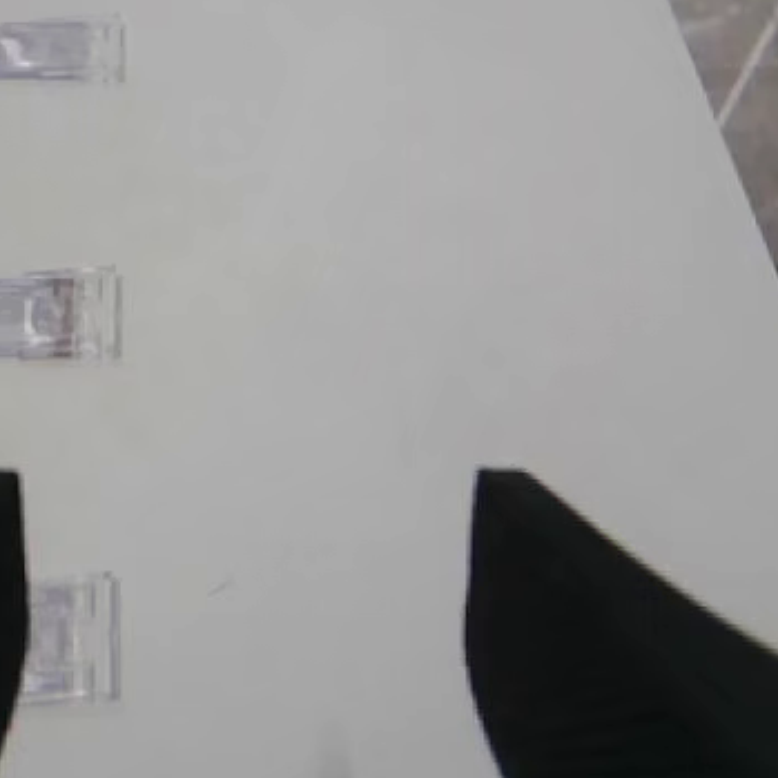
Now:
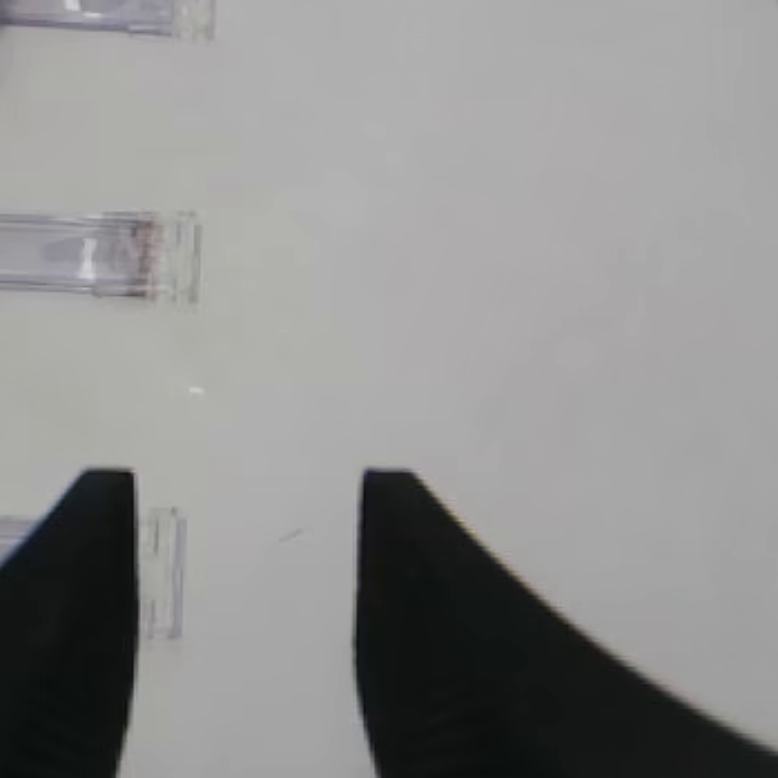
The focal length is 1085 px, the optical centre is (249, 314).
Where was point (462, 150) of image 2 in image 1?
[371, 182]
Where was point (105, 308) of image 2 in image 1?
[32, 370]
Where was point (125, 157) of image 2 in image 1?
[43, 211]
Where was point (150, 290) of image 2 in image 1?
[75, 350]
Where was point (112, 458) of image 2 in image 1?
[46, 523]
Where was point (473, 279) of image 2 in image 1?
[385, 315]
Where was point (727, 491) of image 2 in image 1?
[627, 510]
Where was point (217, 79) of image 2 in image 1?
[129, 122]
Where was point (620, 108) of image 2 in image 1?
[521, 128]
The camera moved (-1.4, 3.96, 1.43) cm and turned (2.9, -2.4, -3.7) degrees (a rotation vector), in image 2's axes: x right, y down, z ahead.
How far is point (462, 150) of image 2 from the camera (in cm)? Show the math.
Same point in image 1: (371, 182)
Lens distortion: small
Without the rotation = (371, 182) rotated by (-2.9, 2.4, 3.7) degrees = (423, 246)
Shift in y = 246 - 150 = 96 px
Pixels from centre = 246 - 314 = -68 px
Depth = (focal length × move down - pixels from centre × move ahead) / shift = (1085 × 3.96 - (-68) × 1.43) / 96 = (4296.6 - (-97.24)) / 96 = 4393.84 / 96 = 45.8 cm
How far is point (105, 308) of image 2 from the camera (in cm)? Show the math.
Same point in image 1: (32, 370)
Lens distortion: small
Without the rotation = (32, 370) rotated by (-2.9, 2.4, 3.7) degrees = (73, 412)
Shift in y = 412 - 308 = 104 px
Pixels from centre = 412 - 314 = 98 px
Depth = (focal length × move down - pixels from centre × move ahead) / shift = (1085 × 3.96 - 98 × 1.43) / 104 = (4296.6 - 140.14) / 104 = 4156.46 / 104 = 40.0 cm
